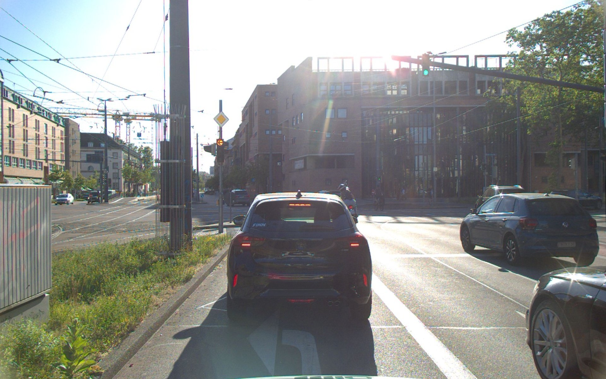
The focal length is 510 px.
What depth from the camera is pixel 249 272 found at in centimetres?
556

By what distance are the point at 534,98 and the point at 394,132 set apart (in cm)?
2983

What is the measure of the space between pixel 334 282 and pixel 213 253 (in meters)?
5.98

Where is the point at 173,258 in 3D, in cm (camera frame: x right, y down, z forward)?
(-280, 143, 1063)

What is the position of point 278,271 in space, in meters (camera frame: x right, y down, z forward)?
(-0.32, 0.87, 5.44)

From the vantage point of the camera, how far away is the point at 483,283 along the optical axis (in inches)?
337

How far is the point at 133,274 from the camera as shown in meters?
8.57

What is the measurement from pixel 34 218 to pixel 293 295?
269 cm

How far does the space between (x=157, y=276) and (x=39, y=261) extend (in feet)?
10.3

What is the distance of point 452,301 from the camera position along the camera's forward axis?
7161 millimetres

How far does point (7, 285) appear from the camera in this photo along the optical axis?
4461 mm

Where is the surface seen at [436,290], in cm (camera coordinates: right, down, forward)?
(198, 153, 786)

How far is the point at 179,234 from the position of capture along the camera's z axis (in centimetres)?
1082

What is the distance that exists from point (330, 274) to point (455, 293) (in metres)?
3.00

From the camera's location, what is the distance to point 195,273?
27.9 feet

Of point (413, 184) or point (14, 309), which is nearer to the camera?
point (14, 309)

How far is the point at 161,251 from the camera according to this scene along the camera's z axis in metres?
10.8

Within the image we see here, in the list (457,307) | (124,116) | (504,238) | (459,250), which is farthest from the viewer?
(124,116)

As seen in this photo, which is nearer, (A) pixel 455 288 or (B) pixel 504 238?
(A) pixel 455 288

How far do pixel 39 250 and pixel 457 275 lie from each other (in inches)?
271

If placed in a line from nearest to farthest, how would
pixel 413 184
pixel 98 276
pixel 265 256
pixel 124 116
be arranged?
pixel 265 256 → pixel 98 276 → pixel 124 116 → pixel 413 184

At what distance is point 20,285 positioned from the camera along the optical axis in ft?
15.4

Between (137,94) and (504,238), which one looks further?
(137,94)
